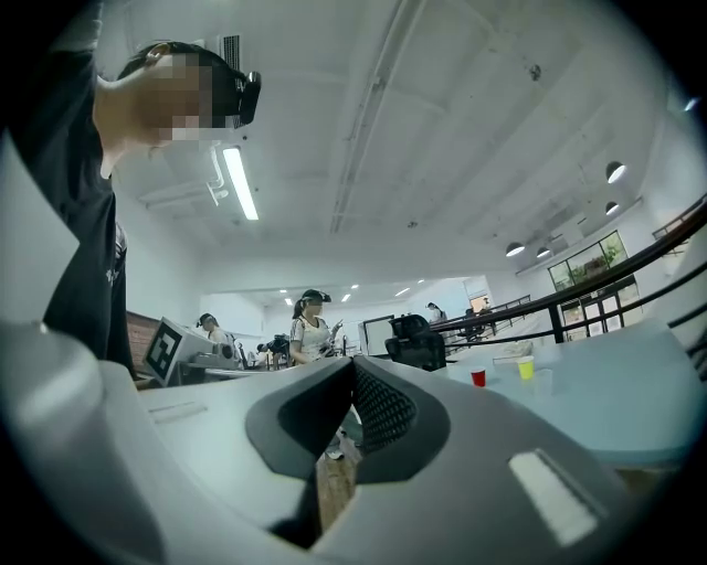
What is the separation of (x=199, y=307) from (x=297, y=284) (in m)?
2.173

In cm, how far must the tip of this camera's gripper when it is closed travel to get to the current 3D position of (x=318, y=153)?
269.8

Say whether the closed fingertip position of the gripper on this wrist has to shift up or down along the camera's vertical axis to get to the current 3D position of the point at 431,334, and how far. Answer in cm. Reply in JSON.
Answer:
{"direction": "down", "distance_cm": 32.6}

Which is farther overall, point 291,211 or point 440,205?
point 440,205

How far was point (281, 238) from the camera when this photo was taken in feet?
11.504

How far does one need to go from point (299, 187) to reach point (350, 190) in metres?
0.876

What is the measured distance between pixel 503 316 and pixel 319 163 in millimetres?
2850

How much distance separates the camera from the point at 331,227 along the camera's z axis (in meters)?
3.664

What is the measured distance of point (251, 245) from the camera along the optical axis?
10.786ft

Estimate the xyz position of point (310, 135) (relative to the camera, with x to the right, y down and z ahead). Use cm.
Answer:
(-57.0, -186.6, 174.5)

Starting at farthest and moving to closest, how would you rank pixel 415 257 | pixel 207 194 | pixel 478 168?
1. pixel 415 257
2. pixel 478 168
3. pixel 207 194

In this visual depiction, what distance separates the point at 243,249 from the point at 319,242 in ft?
5.575

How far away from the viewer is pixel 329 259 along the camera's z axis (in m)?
3.655

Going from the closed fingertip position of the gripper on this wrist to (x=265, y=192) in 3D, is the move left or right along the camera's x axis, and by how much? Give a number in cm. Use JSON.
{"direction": "left", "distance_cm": 148.2}

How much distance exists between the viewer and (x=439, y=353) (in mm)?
1002

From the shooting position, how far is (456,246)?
4716 mm

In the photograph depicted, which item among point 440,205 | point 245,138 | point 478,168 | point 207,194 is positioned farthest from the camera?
point 440,205

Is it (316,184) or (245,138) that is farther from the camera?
(316,184)

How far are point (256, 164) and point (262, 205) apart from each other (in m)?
0.832

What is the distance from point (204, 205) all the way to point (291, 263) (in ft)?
6.486

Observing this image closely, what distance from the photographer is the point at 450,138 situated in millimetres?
2045

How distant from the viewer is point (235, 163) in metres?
1.345

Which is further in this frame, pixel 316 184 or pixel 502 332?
pixel 502 332

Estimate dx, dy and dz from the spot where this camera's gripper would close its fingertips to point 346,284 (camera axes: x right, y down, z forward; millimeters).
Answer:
(-178, 69, 3508)

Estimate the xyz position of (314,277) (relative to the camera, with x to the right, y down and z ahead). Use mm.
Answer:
(-852, -21, 3457)

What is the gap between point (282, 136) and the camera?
5.458 ft

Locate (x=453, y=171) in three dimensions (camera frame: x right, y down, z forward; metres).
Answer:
(1.944, -2.113, 2.691)
